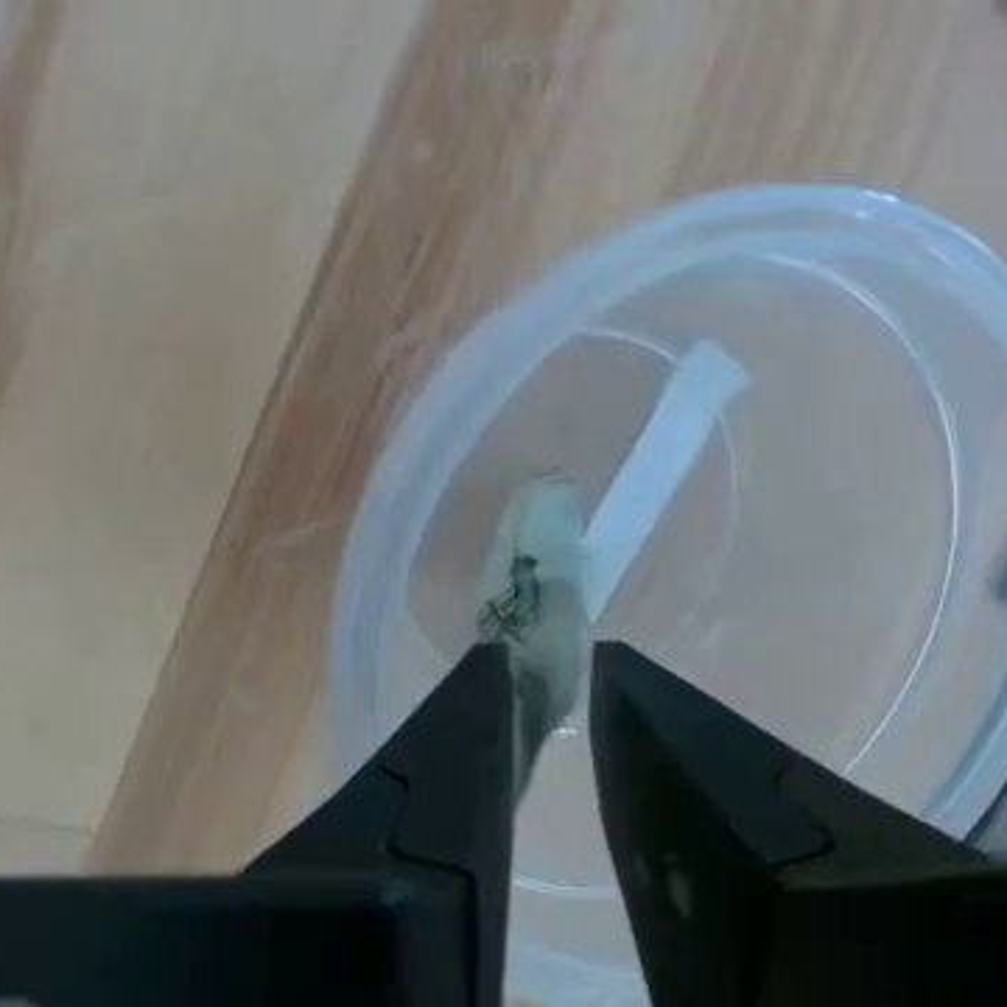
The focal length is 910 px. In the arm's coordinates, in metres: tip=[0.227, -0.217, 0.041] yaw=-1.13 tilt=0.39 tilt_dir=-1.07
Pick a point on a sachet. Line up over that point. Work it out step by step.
Sachet: pixel (535, 583)
Going straight down, the gripper lands at: (516, 644)
Error right in the picture ≈ 0.003 m
Error up in the picture ≈ 0.007 m
Picture right, in the arm's axes = (cos(yaw), sin(yaw)) = (cos(-1.13), sin(-1.13)) = (0.427, -0.904)
Picture up, in the arm's axes = (-sin(yaw), cos(yaw)) = (0.904, 0.427)
Move = error right × picture right + error up × picture up = 0.003 × (0.427, -0.904) + 0.007 × (0.904, 0.427) = (0.008, 0.000) m
Goal = tip + move = (0.227, -0.217) + (0.008, 0.000) = (0.235, -0.217) m
Distance to move = √(0.008² + 0.000²) = 0.008 m
Lined up to begin with (within 0.02 m)? 0.008 < 0.02, so yes
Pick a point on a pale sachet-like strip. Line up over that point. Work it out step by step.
Pale sachet-like strip: pixel (655, 468)
Going straight down, the gripper lands at: (516, 644)
Error right in the picture ≈ 0.040 m
Error up in the picture ≈ 0.011 m
Picture right, in the arm's axes = (cos(yaw), sin(yaw)) = (cos(-1.13), sin(-1.13)) = (0.427, -0.904)
Picture up, in the arm's axes = (-sin(yaw), cos(yaw)) = (0.904, 0.427)
Move = error right × picture right + error up × picture up = 0.040 × (0.427, -0.904) + 0.011 × (0.904, 0.427) = (0.027, -0.031) m
Goal = tip + move = (0.227, -0.217) + (0.027, -0.031) = (0.254, -0.248) m
Distance to move = √(0.027² + (-0.031)²) = 0.041 m
Lined up to begin with (within 0.02 m)? 0.041 ≥ 0.02, so no
